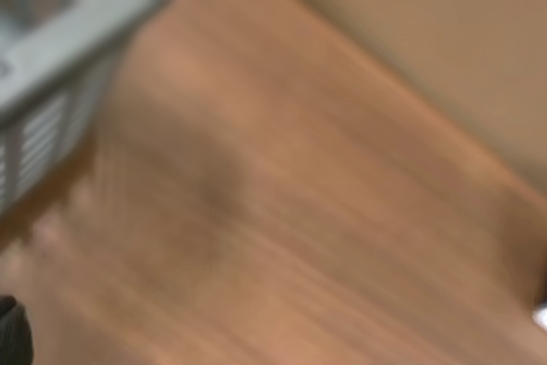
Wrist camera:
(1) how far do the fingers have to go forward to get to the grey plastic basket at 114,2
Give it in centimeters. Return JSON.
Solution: {"value_cm": 10.5}
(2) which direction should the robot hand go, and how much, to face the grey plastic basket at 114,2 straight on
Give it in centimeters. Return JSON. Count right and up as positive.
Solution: {"right_cm": -5.9, "up_cm": 3.4}
